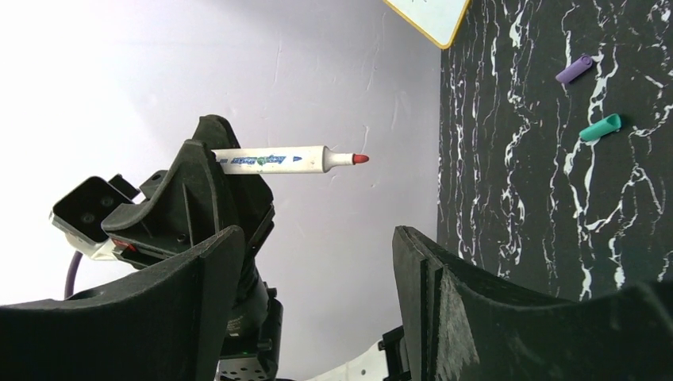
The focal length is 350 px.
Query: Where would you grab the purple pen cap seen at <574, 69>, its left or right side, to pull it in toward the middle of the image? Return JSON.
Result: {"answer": "left"}
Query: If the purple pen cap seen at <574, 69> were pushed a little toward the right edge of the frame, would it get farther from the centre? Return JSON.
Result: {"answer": "yes"}
